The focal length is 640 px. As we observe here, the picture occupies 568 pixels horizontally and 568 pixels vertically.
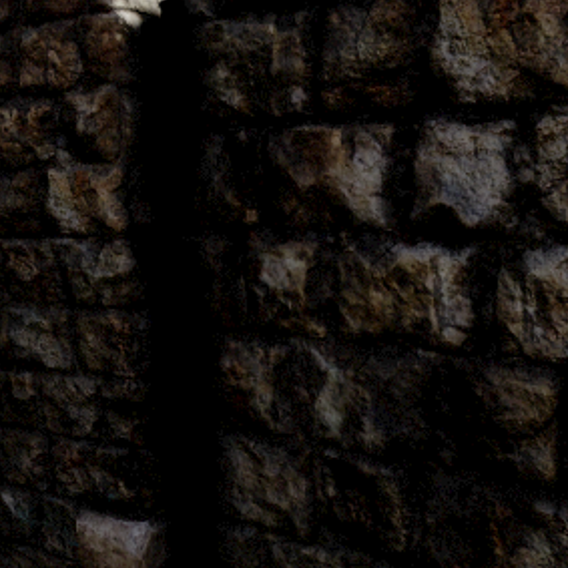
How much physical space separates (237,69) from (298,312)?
1102 millimetres

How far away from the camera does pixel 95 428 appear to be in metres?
3.23

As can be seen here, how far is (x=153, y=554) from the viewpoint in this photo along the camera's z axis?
10.4 ft

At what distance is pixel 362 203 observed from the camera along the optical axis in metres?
2.58

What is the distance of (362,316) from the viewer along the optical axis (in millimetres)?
2666

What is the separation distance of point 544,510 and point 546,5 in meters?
1.85

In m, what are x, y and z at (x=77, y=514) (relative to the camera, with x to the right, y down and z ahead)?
(-1.01, 1.15, 3.42)

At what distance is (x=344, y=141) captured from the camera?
2.59 m

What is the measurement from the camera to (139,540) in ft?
10.2

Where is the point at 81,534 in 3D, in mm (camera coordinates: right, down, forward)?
(-965, 1214, 3318)

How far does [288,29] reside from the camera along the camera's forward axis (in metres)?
2.66

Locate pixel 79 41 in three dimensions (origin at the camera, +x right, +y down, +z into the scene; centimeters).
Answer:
(-90, -109, 291)

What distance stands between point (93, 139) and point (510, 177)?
5.99 ft

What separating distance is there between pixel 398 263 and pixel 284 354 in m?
0.71

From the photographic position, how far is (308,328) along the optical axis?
9.25 ft

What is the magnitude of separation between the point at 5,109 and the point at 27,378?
4.42ft

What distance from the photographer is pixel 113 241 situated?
9.70ft
